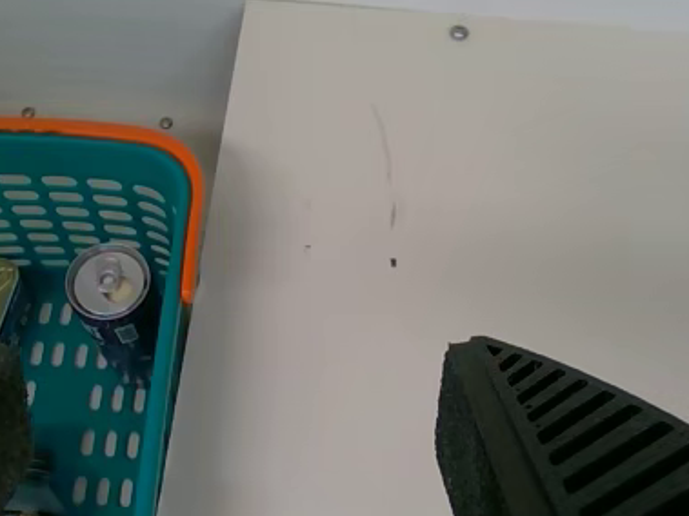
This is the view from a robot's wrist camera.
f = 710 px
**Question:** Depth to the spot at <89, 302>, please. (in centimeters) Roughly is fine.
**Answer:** around 44 cm

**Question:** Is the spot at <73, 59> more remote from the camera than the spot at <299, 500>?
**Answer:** yes

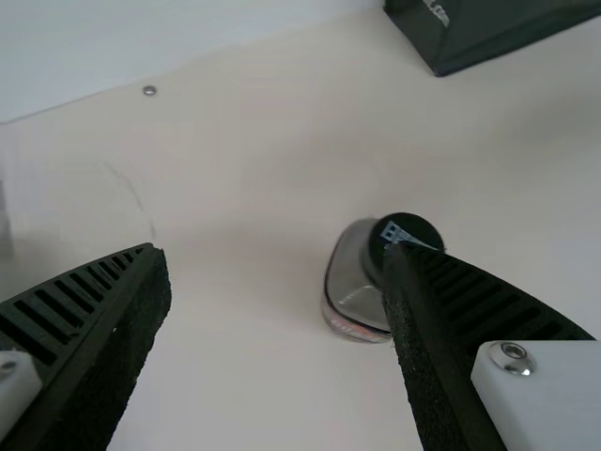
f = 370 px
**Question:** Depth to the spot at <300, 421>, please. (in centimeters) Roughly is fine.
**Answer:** around 29 cm

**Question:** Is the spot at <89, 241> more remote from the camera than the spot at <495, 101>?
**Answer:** no

